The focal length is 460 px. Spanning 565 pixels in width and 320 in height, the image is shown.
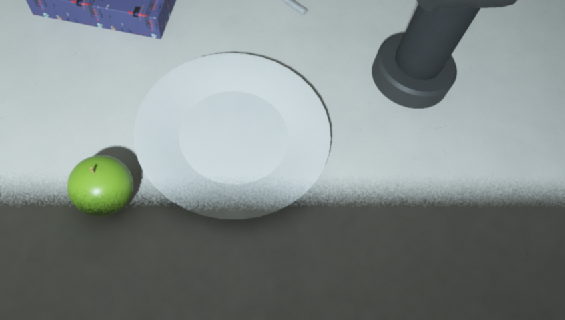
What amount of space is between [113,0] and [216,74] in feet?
0.536

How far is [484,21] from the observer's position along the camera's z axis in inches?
27.36

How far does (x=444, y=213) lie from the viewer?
0.531m

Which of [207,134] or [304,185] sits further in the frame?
[207,134]

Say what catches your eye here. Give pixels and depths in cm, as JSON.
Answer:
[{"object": "plate", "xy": [232, 136], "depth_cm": 54.6}]

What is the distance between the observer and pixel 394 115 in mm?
592

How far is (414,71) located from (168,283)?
0.381 meters

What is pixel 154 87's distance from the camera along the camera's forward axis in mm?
549

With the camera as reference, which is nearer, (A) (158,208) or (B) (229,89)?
(A) (158,208)

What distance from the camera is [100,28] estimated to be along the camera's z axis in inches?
24.00

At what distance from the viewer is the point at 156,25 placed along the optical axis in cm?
58.9

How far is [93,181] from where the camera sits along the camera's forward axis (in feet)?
1.455

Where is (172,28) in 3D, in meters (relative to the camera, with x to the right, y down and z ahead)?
(-0.149, -0.179, 0.623)

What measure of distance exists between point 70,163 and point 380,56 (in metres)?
0.397

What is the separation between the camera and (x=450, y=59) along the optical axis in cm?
60.2

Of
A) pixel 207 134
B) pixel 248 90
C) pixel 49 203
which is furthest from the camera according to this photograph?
pixel 248 90

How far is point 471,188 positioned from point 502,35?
0.278 metres

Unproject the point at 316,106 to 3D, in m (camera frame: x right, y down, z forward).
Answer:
(0.042, -0.066, 0.562)
